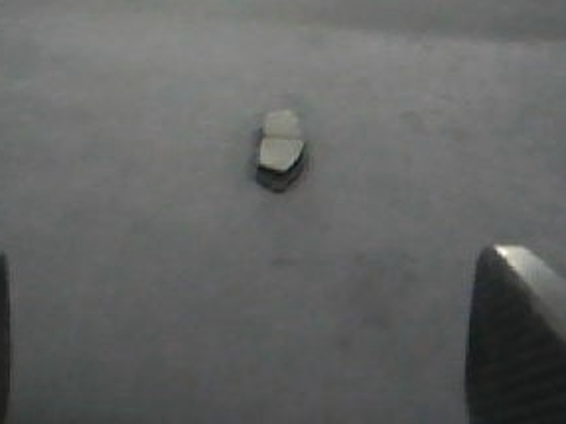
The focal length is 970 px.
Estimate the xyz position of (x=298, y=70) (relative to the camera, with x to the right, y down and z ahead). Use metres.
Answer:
(0.015, -0.130, 0.896)

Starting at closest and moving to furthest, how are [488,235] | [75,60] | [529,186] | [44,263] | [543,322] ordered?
[543,322] → [44,263] → [488,235] → [529,186] → [75,60]

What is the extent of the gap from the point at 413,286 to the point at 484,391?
503 millimetres

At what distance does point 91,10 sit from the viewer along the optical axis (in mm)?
1003

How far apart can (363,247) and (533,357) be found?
552 millimetres

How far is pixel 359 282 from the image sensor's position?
622mm

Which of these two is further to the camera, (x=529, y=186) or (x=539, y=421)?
(x=529, y=186)

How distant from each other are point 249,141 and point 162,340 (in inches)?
10.85

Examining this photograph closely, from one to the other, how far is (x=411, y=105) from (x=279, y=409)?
0.42 m

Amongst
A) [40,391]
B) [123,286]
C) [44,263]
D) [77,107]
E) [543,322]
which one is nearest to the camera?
[543,322]

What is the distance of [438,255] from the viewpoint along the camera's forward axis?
65.0cm

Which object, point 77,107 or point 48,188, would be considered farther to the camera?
point 77,107

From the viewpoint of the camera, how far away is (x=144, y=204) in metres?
0.68

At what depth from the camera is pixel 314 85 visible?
34.17 inches

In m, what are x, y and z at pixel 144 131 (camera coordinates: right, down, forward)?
(-0.110, -0.064, 0.777)

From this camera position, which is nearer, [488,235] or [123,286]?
[123,286]

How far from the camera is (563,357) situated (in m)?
0.10

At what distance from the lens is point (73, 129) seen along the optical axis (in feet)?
2.54

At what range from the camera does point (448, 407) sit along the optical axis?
1.764 ft

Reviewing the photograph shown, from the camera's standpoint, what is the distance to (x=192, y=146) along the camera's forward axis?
2.489 ft

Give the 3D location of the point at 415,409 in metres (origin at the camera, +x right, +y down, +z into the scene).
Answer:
(0.069, 0.102, 0.536)

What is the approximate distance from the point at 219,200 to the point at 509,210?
8.03 inches

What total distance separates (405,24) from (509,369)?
0.93m
